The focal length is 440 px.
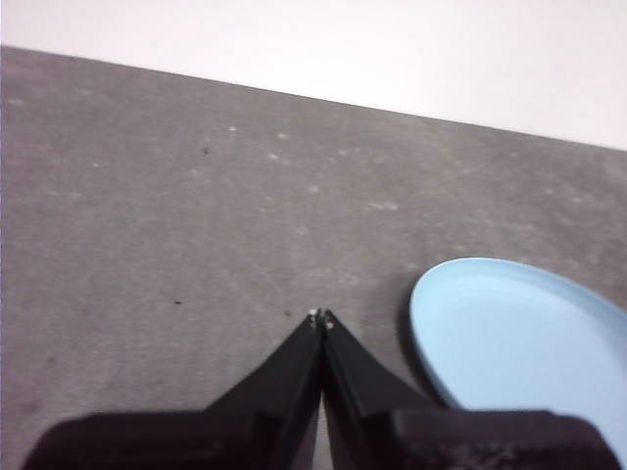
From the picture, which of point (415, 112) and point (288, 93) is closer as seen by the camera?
point (288, 93)

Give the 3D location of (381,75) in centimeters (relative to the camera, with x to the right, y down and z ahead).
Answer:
(10.6, -28.2, 78.5)

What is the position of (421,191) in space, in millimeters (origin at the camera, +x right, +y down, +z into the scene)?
(123, -55, 547)

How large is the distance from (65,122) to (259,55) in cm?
35.1

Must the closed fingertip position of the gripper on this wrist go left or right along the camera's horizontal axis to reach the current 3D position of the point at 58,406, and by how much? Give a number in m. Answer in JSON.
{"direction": "left", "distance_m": 0.131}

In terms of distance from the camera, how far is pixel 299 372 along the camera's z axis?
9.3 centimetres

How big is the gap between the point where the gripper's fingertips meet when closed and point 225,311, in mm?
184

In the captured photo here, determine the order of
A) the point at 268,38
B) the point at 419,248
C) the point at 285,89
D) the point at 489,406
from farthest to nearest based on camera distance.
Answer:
the point at 285,89, the point at 268,38, the point at 419,248, the point at 489,406

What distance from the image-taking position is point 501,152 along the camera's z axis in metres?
0.747

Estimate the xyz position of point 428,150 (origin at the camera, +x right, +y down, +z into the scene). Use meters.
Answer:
(0.163, -0.131, 0.677)

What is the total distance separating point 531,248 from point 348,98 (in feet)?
1.467

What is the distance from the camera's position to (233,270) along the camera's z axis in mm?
340

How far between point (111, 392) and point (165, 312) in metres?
0.064

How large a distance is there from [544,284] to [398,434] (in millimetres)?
386

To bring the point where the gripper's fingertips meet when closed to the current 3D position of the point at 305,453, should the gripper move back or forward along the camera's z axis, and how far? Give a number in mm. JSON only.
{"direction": "back", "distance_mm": 35}

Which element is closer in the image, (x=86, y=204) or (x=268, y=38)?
(x=86, y=204)

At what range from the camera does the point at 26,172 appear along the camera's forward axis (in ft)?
1.277

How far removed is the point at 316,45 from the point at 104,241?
0.540 meters

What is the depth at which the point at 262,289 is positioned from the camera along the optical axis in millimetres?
329

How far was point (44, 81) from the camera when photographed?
57.5 centimetres

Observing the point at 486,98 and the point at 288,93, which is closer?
the point at 288,93

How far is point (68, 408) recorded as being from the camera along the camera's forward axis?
0.223m

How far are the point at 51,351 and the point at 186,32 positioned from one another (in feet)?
1.953

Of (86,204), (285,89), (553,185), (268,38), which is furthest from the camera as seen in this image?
(285,89)

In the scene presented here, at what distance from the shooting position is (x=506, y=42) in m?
0.783

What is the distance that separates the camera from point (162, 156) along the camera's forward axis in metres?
0.470

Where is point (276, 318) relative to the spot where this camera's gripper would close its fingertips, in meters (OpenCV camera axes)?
(-0.031, 0.031, 0.175)
